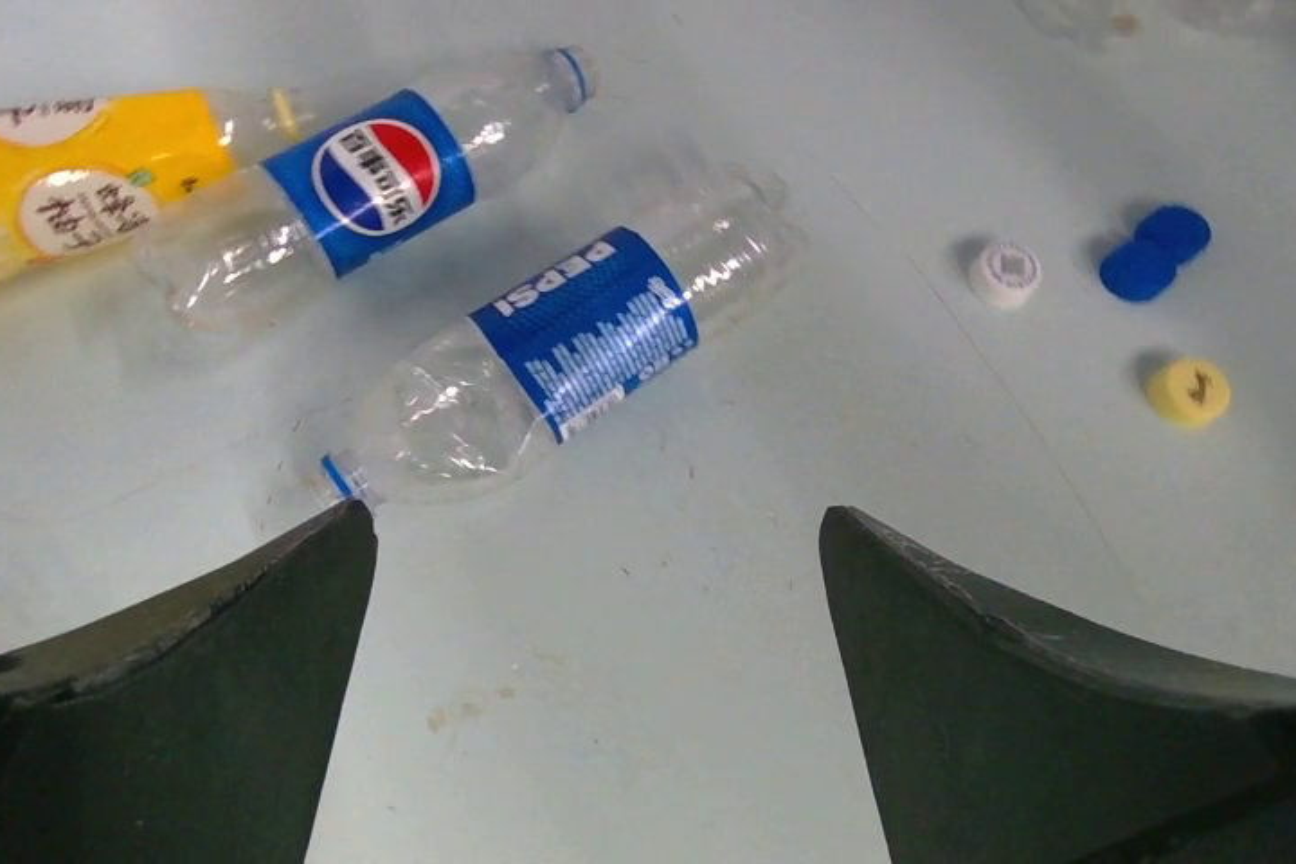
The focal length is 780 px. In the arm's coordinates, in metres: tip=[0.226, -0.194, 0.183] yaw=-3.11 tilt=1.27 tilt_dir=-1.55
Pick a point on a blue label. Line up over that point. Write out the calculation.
Blue label: pixel (371, 179)
Going straight down, the gripper lands at: (587, 641)
Offset right in the picture ≈ -0.093 m
Offset up in the picture ≈ 0.186 m
Picture right, in the arm's axes = (cos(yaw), sin(yaw)) = (cos(-3.11), sin(-3.11)) = (-1.000, -0.032)
Picture up, in the arm's axes = (-sin(yaw), cos(yaw)) = (0.032, -1.000)
Move = offset right · picture right + offset up · picture up = -0.093 · (-1.000, -0.032) + 0.186 · (0.032, -1.000) = (0.099, -0.183) m
Goal = tip + move = (0.226, -0.194) + (0.099, -0.183) = (0.325, -0.377) m
Length of the move = √(0.099² + (-0.183)²) = 0.208 m
Lined up already (within 0.02 m)? 0.208 ≥ 0.02, so no
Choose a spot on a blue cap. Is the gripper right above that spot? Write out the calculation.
Blue cap: pixel (1140, 265)
Going straight down, the gripper lands at: (587, 641)
Offset right in the picture ≈ 0.264 m
Offset up in the picture ≈ 0.172 m
Picture right, in the arm's axes = (cos(yaw), sin(yaw)) = (cos(-3.11), sin(-3.11)) = (-1.000, -0.032)
Picture up, in the arm's axes = (-sin(yaw), cos(yaw)) = (0.032, -1.000)
Move = offset right · picture right + offset up · picture up = 0.264 · (-1.000, -0.032) + 0.172 · (0.032, -1.000) = (-0.258, -0.180) m
Goal = tip + move = (0.226, -0.194) + (-0.258, -0.180) = (-0.032, -0.374) m
Length of the move = √((-0.258)² + (-0.180)²) = 0.315 m
Lined up (within 0.02 m)? 0.315 ≥ 0.02, so no
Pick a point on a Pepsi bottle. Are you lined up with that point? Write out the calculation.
Pepsi bottle: pixel (431, 152)
Going straight down, the gripper lands at: (587, 641)
Offset right in the picture ≈ -0.070 m
Offset up in the picture ≈ 0.203 m
Picture right, in the arm's axes = (cos(yaw), sin(yaw)) = (cos(-3.11), sin(-3.11)) = (-1.000, -0.032)
Picture up, in the arm's axes = (-sin(yaw), cos(yaw)) = (0.032, -1.000)
Move = offset right · picture right + offset up · picture up = -0.070 · (-1.000, -0.032) + 0.203 · (0.032, -1.000) = (0.076, -0.201) m
Goal = tip + move = (0.226, -0.194) + (0.076, -0.201) = (0.302, -0.395) m
Length of the move = √(0.076² + (-0.201)²) = 0.215 m
Lined up (within 0.02 m)? 0.215 ≥ 0.02, so no
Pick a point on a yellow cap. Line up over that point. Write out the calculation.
Yellow cap: pixel (1188, 391)
Going straight down, the gripper lands at: (587, 641)
Offset right in the picture ≈ 0.268 m
Offset up in the picture ≈ 0.106 m
Picture right, in the arm's axes = (cos(yaw), sin(yaw)) = (cos(-3.11), sin(-3.11)) = (-1.000, -0.032)
Picture up, in the arm's axes = (-sin(yaw), cos(yaw)) = (0.032, -1.000)
Move = offset right · picture right + offset up · picture up = 0.268 · (-1.000, -0.032) + 0.106 · (0.032, -1.000) = (-0.265, -0.115) m
Goal = tip + move = (0.226, -0.194) + (-0.265, -0.115) = (-0.039, -0.309) m
Length of the move = √((-0.265)² + (-0.115)²) = 0.289 m
Lined up already (within 0.02 m)? 0.289 ≥ 0.02, so no
